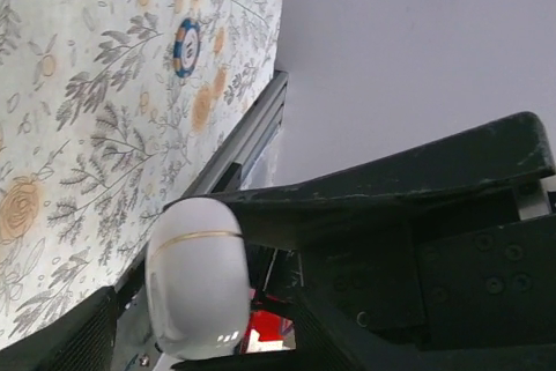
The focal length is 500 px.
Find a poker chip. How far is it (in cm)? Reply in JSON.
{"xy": [188, 38], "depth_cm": 33.9}
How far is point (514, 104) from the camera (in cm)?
60.2
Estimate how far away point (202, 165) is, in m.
0.452
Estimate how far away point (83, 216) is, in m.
0.279
